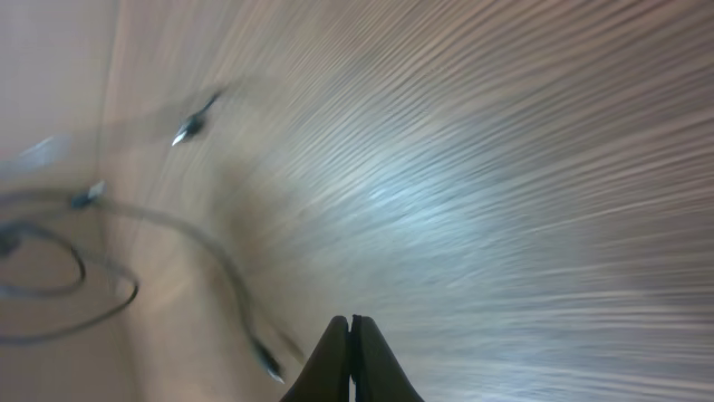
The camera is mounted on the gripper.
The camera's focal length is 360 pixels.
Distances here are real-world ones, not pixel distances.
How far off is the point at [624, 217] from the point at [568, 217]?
0.015 metres
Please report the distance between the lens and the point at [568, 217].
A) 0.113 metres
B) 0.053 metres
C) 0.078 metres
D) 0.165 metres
A
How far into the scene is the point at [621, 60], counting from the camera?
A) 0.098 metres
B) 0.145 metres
A
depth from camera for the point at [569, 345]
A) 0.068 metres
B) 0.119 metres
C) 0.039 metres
B
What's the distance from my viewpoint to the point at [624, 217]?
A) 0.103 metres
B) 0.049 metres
A
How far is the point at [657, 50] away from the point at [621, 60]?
0.007 metres
